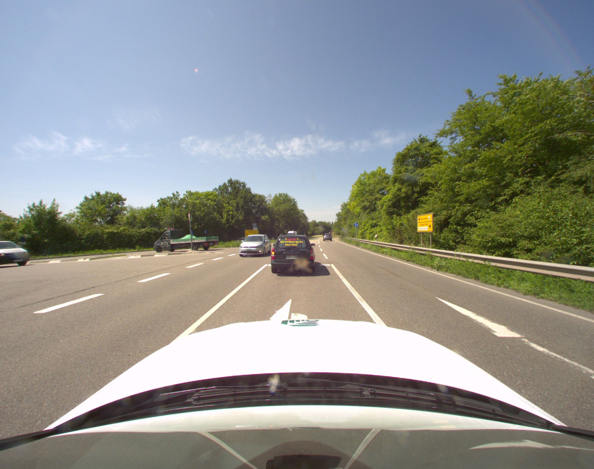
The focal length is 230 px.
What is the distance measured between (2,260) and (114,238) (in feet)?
59.8

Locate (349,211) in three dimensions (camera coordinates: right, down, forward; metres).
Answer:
(12.04, -5.18, 52.90)

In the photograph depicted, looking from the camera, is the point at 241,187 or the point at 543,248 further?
the point at 241,187

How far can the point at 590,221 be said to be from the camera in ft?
20.0

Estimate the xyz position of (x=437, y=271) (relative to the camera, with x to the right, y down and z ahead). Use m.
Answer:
(5.37, 1.37, 8.83)

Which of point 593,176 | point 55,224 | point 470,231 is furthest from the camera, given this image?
point 55,224

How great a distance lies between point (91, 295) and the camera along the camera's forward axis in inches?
228

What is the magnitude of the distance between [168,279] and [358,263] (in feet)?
26.8

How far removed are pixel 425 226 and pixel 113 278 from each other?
1478cm

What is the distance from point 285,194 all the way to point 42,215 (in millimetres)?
57641

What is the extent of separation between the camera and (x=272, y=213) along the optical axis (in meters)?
71.7

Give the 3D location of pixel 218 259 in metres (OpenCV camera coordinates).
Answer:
(-4.70, 1.45, 13.88)

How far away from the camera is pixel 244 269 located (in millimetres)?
9600

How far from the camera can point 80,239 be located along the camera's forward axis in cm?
3218

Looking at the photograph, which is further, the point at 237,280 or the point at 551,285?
the point at 237,280

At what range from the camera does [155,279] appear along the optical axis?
7752 mm

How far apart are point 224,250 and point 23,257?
14.5 meters

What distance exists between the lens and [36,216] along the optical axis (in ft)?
98.4

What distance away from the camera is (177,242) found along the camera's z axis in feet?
77.7

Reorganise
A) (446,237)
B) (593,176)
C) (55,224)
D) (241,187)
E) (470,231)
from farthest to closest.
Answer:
1. (241,187)
2. (55,224)
3. (446,237)
4. (470,231)
5. (593,176)

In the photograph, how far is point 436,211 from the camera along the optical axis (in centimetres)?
1478

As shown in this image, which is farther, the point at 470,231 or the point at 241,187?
the point at 241,187

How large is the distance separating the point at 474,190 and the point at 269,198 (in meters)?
64.6
